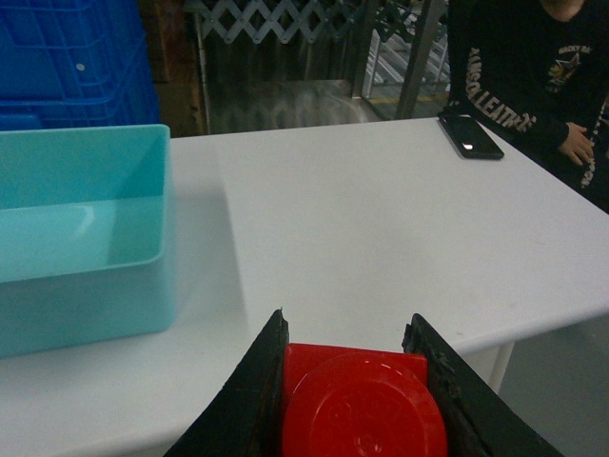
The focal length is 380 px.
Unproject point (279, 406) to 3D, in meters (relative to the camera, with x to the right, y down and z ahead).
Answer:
(-0.006, 0.035, 0.081)

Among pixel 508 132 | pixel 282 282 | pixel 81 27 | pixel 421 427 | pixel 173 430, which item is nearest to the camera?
pixel 421 427

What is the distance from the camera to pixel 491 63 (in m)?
1.096

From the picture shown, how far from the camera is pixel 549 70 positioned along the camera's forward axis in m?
1.114

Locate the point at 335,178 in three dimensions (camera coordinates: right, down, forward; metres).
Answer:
(0.040, -0.092, 0.583)

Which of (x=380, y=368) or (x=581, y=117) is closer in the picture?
(x=380, y=368)

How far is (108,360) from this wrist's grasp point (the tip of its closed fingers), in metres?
0.309

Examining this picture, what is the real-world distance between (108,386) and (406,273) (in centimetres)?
31.7

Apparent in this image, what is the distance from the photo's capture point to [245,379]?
0.073 meters

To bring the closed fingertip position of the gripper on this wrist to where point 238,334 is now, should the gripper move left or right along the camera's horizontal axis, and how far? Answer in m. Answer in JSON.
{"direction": "left", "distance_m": 0.076}

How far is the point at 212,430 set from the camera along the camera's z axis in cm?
6.3

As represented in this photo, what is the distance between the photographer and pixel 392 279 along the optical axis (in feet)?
1.424

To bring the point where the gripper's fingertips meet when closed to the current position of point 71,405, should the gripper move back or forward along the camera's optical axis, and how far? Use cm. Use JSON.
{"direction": "forward", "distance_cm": 20.5}

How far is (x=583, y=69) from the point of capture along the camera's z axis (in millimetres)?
1103

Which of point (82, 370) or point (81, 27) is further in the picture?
point (81, 27)

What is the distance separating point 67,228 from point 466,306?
46.2 centimetres

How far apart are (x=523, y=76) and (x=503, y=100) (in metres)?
0.110

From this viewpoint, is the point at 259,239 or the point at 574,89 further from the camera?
the point at 574,89

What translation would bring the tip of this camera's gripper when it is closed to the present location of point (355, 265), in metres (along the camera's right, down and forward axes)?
(0.045, 0.008, 0.346)

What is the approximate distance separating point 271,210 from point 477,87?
2.950ft

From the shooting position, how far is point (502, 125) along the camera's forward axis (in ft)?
3.584

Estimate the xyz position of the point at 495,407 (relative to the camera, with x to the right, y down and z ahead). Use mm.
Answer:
(33, 30, 68)

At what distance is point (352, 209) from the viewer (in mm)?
527

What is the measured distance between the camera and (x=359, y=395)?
6.8 centimetres

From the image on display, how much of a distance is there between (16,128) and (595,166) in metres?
1.427

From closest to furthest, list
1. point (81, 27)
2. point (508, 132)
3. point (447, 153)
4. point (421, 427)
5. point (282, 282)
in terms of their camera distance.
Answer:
point (421, 427)
point (282, 282)
point (81, 27)
point (447, 153)
point (508, 132)

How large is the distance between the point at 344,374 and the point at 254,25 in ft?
5.153
